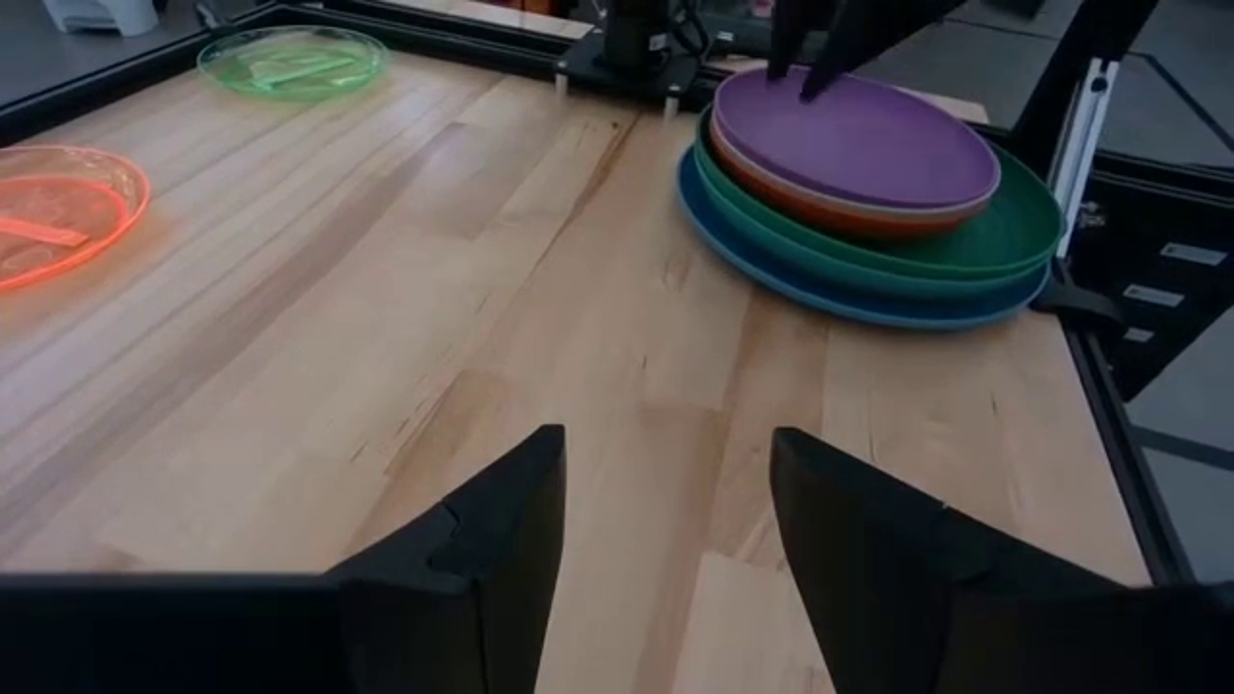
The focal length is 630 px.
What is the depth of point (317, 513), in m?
0.259
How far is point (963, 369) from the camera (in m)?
0.366
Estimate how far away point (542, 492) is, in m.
0.083
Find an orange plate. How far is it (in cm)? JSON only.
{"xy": [74, 191], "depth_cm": 40.5}
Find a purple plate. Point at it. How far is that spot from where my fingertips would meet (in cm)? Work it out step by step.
Where the fingertips would meet: at (679, 462), depth ≈ 11.0 cm
Purple plate: at (872, 147), depth ≈ 42.5 cm
Ahead = object depth − fingertip depth = 42.5 − 11.0 = 31.5 cm
Right of the fingertips ≈ 16.2 cm
Down from the fingertips ≈ -16.0 cm
Straight-line distance = √(ahead² + right² + down²) = √(31.5² + 16.2² + (-16.0)²) = 38.9 cm
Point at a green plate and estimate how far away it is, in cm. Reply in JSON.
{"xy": [294, 64], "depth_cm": 57.3}
